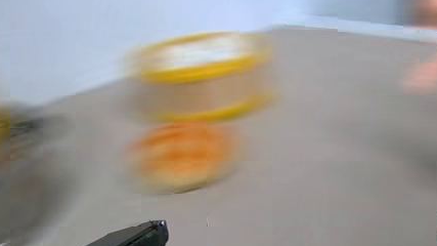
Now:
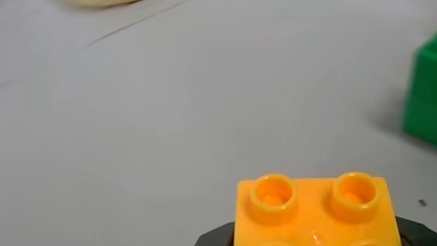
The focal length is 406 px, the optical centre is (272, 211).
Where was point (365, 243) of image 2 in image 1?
out of view
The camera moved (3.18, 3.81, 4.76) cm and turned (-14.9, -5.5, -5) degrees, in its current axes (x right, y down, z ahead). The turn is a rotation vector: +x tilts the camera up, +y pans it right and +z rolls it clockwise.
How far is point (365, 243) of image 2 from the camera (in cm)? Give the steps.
Same point in image 1: out of view, so can't triangulate
Depth by eye ≈ 7.2 cm
